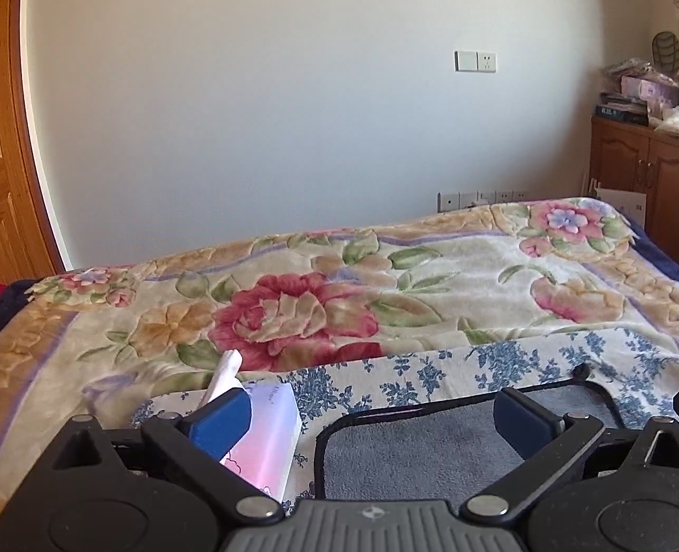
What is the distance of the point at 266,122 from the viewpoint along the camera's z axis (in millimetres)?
1420

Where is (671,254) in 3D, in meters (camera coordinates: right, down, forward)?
(1.200, -0.104, 1.044)

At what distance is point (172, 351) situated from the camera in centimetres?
55.4

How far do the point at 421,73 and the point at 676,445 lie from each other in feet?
5.08

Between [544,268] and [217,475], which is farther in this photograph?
[544,268]

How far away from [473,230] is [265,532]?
799 mm

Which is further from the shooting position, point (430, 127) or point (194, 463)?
point (430, 127)

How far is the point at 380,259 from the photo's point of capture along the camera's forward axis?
0.73m

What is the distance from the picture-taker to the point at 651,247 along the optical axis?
2.187 ft

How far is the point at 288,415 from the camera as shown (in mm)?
337

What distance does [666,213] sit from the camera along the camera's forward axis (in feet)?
3.45

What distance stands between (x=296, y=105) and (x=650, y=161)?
138.1cm

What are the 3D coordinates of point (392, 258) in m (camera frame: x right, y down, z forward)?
(0.099, -0.033, 0.731)

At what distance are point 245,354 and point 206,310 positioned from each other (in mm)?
157

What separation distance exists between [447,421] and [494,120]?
1441 mm

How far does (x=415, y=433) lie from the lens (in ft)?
1.12

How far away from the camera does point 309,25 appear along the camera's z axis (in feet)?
4.11

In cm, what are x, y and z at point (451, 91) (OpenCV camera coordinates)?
(42.7, -73.8, 138.5)

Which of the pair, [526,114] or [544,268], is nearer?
[544,268]

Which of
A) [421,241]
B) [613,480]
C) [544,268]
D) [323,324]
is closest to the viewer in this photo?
[613,480]

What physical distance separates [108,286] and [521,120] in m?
1.58

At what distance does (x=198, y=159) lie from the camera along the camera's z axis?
1.46 meters

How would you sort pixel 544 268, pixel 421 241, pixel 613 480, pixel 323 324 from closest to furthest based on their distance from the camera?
pixel 613 480
pixel 323 324
pixel 544 268
pixel 421 241
